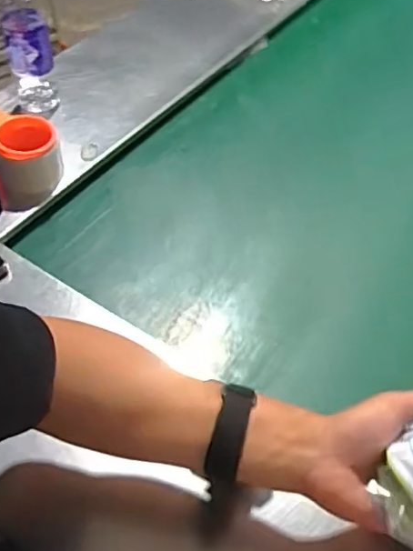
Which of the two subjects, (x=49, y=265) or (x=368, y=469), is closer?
(x=368, y=469)

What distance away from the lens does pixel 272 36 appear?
1086mm

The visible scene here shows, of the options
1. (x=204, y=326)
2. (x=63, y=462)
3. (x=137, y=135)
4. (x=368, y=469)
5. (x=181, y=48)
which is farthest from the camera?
(x=181, y=48)

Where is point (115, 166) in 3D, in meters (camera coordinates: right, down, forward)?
(-0.130, -0.155, 0.840)

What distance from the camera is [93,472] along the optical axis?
541 mm

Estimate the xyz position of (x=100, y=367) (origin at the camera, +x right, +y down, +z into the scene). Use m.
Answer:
(-0.082, 0.072, 0.448)

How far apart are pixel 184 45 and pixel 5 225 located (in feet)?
1.617

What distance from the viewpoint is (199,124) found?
93.6 cm

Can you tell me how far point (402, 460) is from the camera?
0.427 metres

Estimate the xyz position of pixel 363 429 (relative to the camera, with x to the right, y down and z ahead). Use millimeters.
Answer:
(116, 115, 441)

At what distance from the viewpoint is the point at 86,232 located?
2.513ft

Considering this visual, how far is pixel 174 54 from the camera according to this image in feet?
3.300

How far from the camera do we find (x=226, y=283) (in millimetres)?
732

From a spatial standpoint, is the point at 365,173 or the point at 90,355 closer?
the point at 90,355

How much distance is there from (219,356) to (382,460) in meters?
0.248

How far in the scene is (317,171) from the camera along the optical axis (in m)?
0.906

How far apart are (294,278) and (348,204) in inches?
7.06

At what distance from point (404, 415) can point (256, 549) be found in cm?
22.1

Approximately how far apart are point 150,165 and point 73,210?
0.142m

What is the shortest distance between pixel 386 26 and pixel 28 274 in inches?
31.52

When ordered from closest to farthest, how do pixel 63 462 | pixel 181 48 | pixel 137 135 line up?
pixel 63 462, pixel 137 135, pixel 181 48

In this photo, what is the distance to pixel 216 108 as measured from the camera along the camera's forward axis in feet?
3.155

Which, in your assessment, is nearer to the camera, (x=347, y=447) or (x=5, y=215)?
(x=347, y=447)
